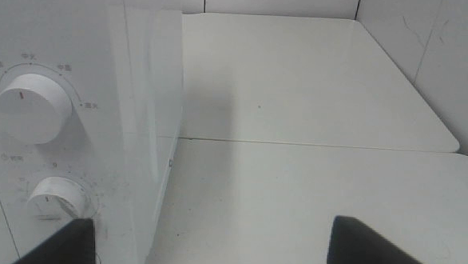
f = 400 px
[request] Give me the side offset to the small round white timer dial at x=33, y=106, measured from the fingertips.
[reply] 95 mm to the left.
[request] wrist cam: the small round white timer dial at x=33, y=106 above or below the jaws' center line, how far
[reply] 13 mm up.
